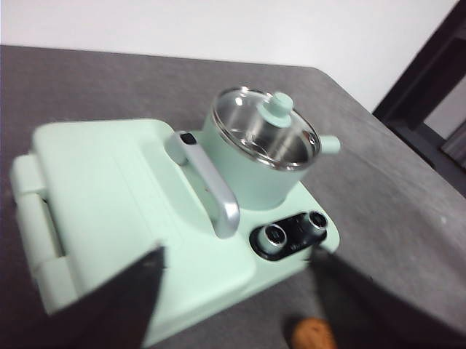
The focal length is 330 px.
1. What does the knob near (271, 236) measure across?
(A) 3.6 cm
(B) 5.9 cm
A
